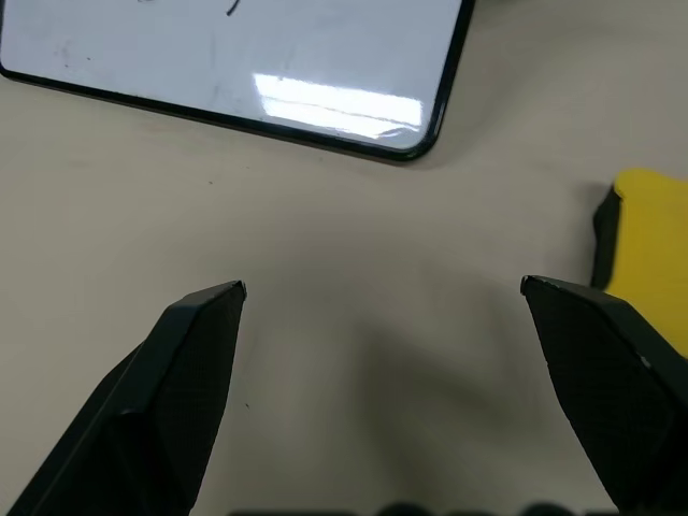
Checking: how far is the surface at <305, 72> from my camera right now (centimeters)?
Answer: 14.5
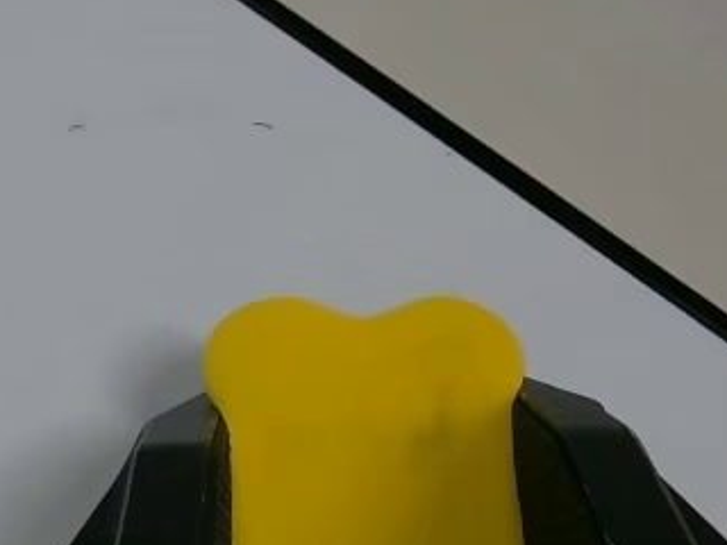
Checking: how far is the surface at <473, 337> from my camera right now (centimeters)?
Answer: 9.8
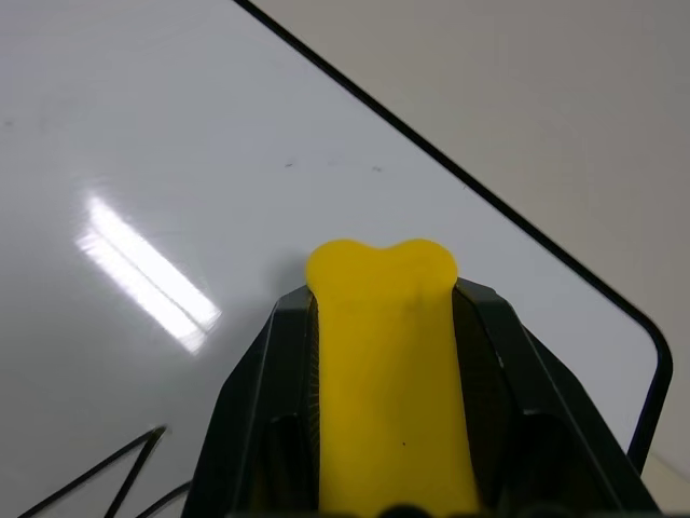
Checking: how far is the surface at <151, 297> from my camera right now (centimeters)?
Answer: 10.6
